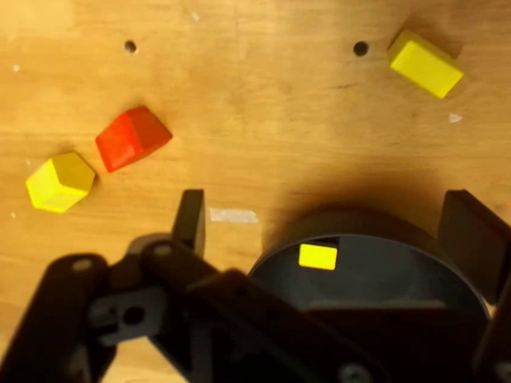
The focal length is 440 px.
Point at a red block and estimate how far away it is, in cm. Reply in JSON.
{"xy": [132, 138], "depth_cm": 31.1}
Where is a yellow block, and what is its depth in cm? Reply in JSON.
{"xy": [60, 183], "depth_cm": 34.5}
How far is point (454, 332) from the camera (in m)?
0.088
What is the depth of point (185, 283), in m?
0.098
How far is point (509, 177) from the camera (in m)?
0.298
